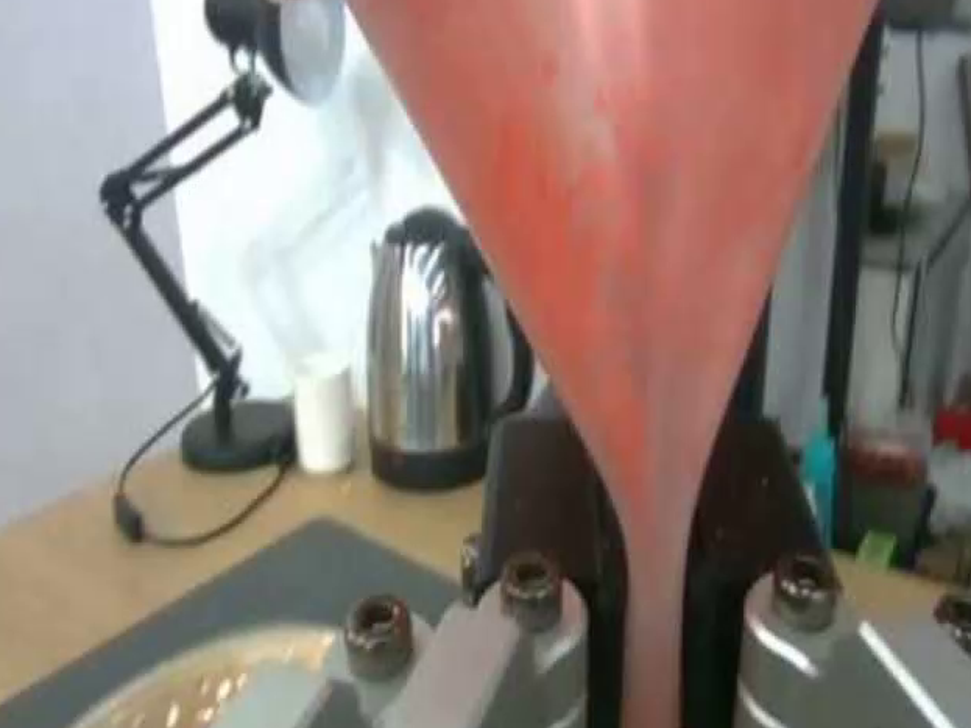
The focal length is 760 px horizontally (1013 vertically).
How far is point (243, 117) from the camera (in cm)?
85.5
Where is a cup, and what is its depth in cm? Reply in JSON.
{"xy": [324, 390], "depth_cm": 89.0}
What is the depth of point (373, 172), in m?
1.02
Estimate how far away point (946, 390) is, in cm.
269.3
